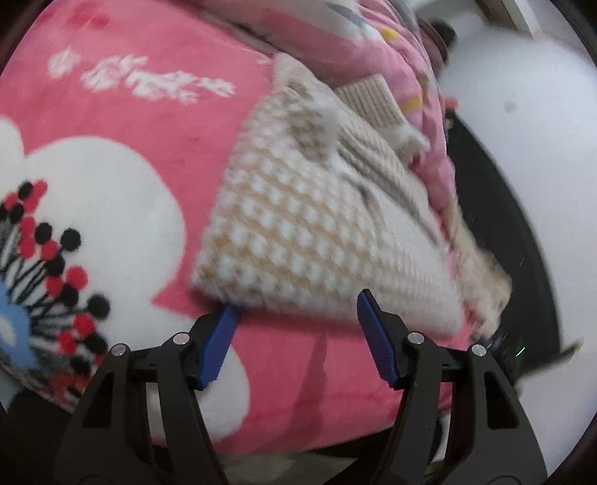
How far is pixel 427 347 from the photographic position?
0.223ft

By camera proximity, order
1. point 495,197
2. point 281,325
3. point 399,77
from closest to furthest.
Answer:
point 281,325 < point 399,77 < point 495,197

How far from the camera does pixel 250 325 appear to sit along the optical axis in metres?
0.11

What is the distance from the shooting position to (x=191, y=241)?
10.1cm

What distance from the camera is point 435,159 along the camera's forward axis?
0.53 metres

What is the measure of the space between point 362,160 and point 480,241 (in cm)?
95.6

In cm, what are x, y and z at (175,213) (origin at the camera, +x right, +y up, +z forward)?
(-6.0, 1.2, 10.0)

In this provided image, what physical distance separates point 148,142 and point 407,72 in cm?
56.3

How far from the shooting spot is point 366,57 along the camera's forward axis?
0.33 meters

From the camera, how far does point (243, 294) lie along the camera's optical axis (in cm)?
9.8

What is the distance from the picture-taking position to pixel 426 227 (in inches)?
13.24

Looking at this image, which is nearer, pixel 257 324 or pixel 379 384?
pixel 257 324

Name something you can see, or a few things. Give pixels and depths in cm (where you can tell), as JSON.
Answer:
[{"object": "folded knit sweater", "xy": [298, 231]}, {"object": "pink fleece blanket", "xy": [149, 123], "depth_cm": 10.2}, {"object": "white wall", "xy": [522, 111]}]

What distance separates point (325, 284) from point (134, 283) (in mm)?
94

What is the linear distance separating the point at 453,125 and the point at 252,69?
1512 millimetres

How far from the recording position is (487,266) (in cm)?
68.9

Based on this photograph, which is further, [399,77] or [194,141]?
[399,77]

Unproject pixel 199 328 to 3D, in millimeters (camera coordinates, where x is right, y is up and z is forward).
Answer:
(-40, -36, 80)
